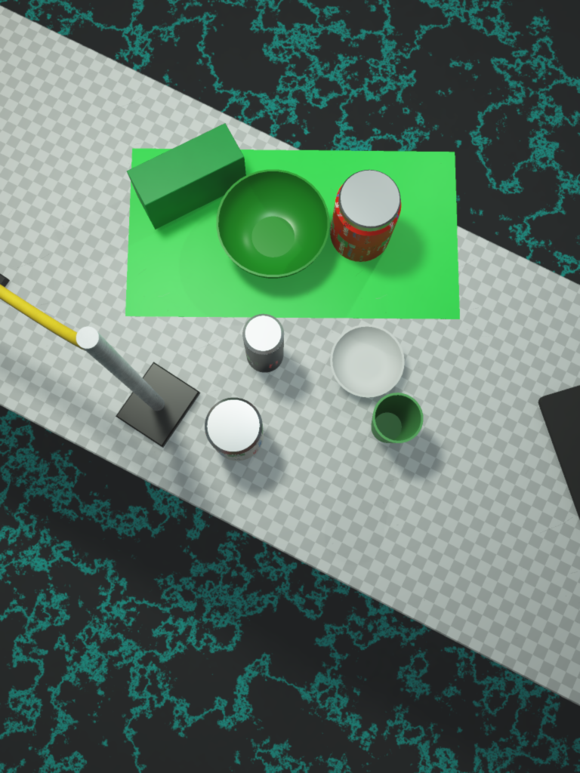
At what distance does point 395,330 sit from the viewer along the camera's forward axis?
1130mm

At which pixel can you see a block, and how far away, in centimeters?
[188, 175], 106.8 centimeters

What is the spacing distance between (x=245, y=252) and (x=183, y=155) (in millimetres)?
160

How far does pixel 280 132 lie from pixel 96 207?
3.080ft

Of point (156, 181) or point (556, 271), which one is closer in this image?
point (156, 181)

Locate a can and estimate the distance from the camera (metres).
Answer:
(235,429), 0.992 metres

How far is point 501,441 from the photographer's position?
110.5 cm

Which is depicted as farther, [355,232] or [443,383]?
[443,383]

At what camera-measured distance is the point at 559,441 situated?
109.4 centimetres

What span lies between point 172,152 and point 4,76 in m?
0.331

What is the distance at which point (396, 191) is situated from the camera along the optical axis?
3.361 feet

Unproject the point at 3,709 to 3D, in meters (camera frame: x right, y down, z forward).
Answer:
(-0.636, 0.717, 1.734)

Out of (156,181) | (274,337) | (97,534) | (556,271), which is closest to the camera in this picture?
(274,337)

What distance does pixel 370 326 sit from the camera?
3.624 feet

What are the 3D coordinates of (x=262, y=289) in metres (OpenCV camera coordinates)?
(-0.040, -0.141, 1.137)

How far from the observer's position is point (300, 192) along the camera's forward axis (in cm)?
112.7

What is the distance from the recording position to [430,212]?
3.807 feet

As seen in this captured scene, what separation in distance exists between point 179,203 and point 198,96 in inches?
39.46

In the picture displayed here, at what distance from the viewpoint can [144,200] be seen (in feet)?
3.483
